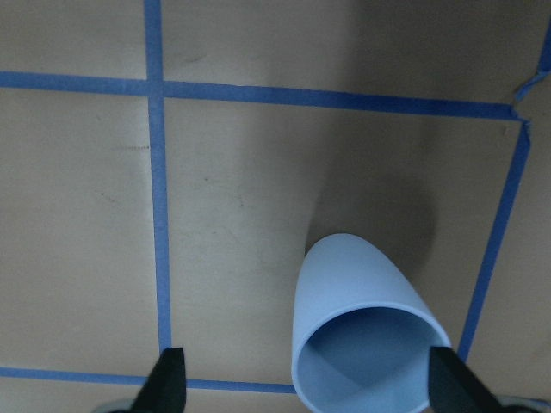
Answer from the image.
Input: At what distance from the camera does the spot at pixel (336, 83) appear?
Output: 9.6 inches
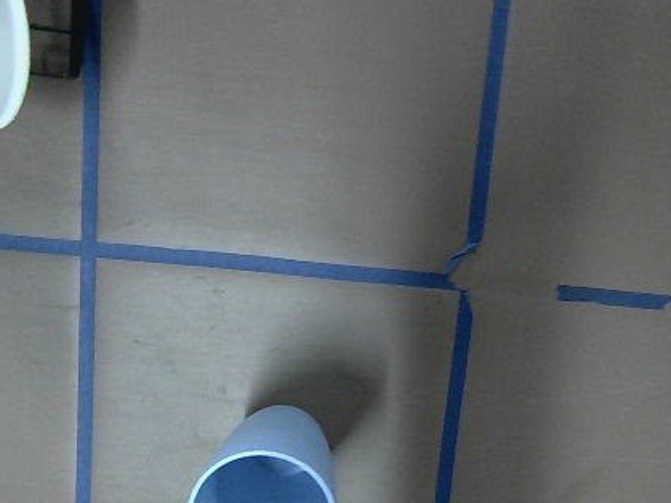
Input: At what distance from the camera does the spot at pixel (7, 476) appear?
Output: 19.5 inches
